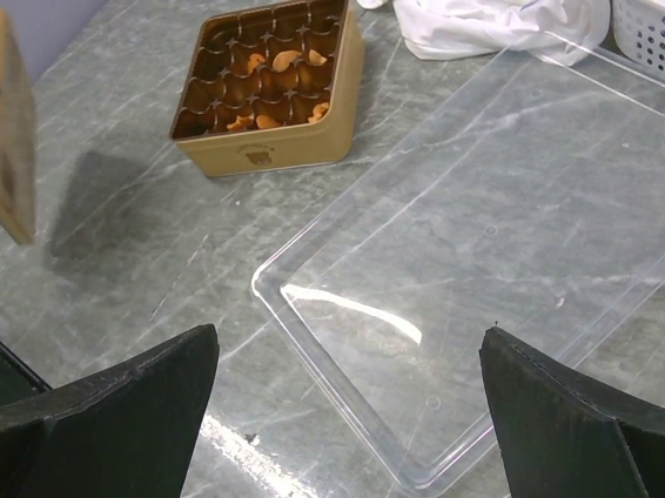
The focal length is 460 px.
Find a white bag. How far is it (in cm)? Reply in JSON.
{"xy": [441, 29], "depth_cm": 46.8}
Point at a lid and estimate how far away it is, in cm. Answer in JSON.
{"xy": [539, 204], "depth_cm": 38.5}
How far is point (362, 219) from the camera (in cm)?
43.2
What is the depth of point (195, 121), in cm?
49.7
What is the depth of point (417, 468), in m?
0.329
